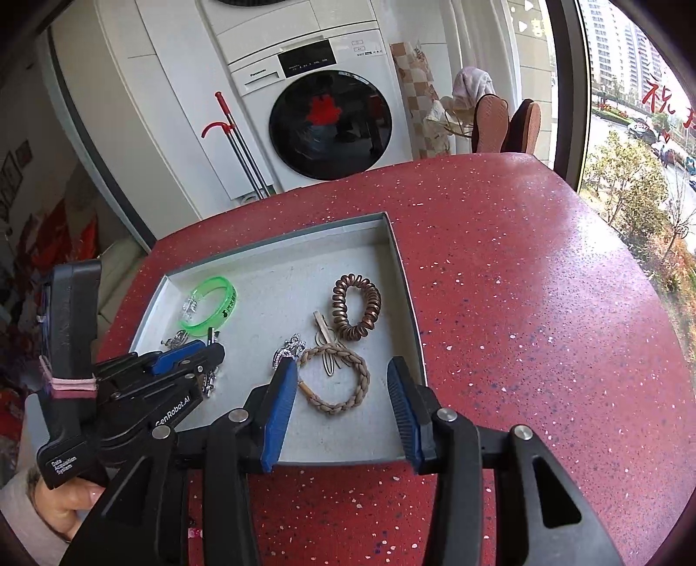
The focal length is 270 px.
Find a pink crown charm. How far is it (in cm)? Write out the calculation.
Position in the image: (289, 348)
Opposite edges: (272, 365), (303, 341)
Span in the image = sqrt((303 - 272)**2 + (365 - 341)**2) = 39 px
True span ~ 3.2 cm
Depth = focal length * true span / span in the image = 270 * 3.2 / 39 = 22.2 cm
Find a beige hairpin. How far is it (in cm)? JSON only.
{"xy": [324, 327], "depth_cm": 21.3}
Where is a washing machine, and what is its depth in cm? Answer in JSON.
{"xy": [330, 126], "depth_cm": 91.9}
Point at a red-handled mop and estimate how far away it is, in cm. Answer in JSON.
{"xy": [235, 144], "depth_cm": 77.3}
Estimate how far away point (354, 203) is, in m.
0.34
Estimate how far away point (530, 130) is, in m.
0.51
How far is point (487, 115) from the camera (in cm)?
51.0
